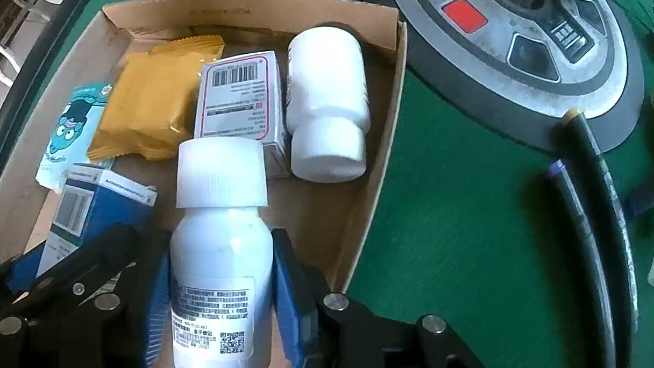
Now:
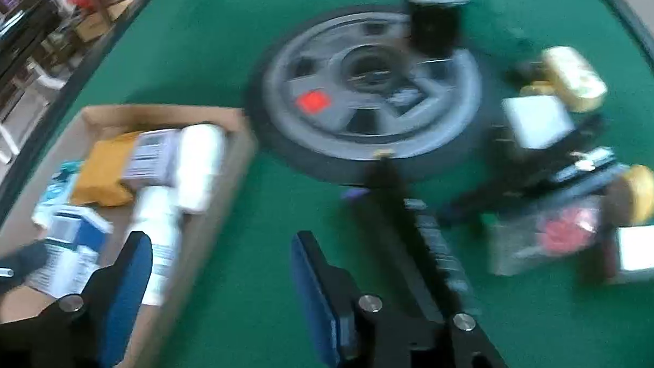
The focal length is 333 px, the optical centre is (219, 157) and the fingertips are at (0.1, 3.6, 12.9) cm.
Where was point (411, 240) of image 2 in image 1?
[617, 239]
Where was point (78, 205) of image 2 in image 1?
[102, 163]
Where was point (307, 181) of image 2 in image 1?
[482, 132]
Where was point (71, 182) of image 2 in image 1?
[92, 121]
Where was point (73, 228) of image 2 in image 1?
[86, 207]
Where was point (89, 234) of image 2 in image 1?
[115, 211]
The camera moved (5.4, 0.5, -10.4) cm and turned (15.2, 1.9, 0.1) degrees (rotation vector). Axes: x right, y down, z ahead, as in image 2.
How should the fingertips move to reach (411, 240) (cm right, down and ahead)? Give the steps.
In image 1: (617, 239)
Lens distortion: too large to triangulate
Depth by eye ≈ 15.4 cm
Right of the camera ≈ 10.4 cm
Down from the camera ≈ 4.5 cm
From the fingertips = (right, down, depth) − fingertips = (10.4, 4.5, 15.4) − (0.1, 3.6, 12.9) = (10.3, 0.9, 2.5) cm
Between the fingers? no
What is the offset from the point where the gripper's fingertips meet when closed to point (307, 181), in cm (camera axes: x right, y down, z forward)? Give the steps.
In image 1: (482, 132)
Lens distortion: too large to triangulate
Depth by eye ≈ 22.0 cm
Right of the camera ≈ 6.0 cm
Down from the camera ≈ 1.6 cm
From the fingertips = (right, down, depth) − fingertips = (6.0, 1.6, 22.0) − (0.1, 3.6, 12.9) = (5.9, -2.0, 9.1) cm
Between the fingers? no
